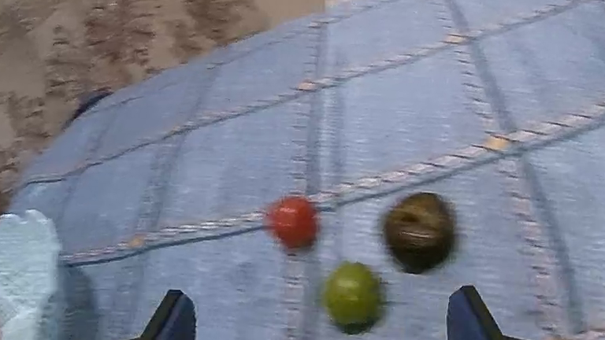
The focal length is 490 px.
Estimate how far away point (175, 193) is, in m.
0.35
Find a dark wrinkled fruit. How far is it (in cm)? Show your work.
Pixel: (419, 229)
Endpoints: (407, 197), (434, 266)
Size in pixels = √((434 − 407)² + (266 − 197)²) = 74 px
True size ≈ 3.6 cm
Depth = focal length × true size / size in pixels = 490 × 3.6 / 74 = 23.8 cm
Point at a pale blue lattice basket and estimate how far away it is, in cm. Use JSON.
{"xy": [8, 275], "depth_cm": 33.6}
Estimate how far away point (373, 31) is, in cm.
42.3
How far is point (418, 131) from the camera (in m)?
0.30
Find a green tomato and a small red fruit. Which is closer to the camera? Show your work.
Green tomato: pixel (354, 290), depth ≈ 21.2 cm
Small red fruit: pixel (292, 218), depth ≈ 26.4 cm
Compare the depths: 21.2 < 26.4
Closer: green tomato
